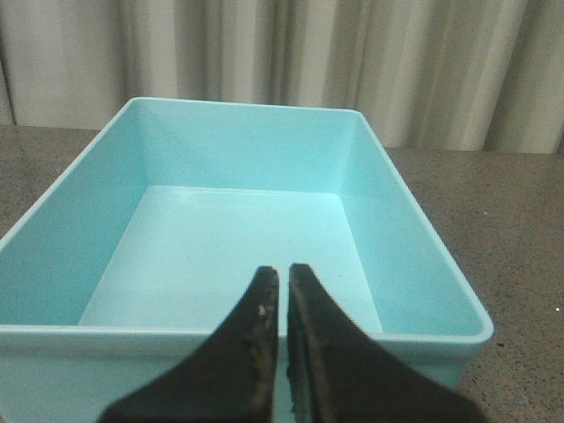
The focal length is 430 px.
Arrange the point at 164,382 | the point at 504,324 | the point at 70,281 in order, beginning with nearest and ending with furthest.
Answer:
the point at 164,382
the point at 70,281
the point at 504,324

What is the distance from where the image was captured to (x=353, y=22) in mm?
605

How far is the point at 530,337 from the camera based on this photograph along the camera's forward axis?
340 millimetres

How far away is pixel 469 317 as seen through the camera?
213 millimetres

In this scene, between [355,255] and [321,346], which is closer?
[321,346]

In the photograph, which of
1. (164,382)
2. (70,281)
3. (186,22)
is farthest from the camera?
(186,22)

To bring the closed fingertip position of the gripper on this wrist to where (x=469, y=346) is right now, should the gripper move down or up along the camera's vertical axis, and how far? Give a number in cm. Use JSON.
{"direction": "down", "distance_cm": 3.4}

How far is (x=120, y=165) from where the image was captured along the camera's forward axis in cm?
39.2

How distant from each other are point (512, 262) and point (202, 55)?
47.0cm

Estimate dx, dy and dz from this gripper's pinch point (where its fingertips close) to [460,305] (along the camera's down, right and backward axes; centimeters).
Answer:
(2.3, 9.1, -10.6)

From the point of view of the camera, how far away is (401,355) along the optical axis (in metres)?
0.194

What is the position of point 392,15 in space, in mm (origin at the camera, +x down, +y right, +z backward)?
(-242, 149, -594)

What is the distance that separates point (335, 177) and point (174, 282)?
22.5 cm

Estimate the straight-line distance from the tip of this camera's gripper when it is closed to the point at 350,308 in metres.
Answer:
0.242

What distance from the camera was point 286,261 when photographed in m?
0.391

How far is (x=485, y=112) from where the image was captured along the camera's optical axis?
654 mm

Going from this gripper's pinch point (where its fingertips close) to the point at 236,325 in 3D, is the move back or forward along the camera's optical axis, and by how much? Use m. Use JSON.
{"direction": "back", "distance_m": 0.037}

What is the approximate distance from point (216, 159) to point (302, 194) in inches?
4.19

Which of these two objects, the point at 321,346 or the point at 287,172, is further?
the point at 287,172

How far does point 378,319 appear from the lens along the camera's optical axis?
33.7 cm

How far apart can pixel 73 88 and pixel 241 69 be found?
22.9 cm

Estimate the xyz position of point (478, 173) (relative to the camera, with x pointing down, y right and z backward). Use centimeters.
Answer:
(-2.9, 27.3, -61.1)

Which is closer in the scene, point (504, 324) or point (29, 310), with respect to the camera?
point (29, 310)

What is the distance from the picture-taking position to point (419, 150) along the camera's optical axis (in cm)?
67.0

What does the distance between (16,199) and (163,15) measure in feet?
0.944

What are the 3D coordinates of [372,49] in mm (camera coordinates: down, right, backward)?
(-205, 128, -621)

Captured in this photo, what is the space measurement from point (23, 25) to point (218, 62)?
250mm
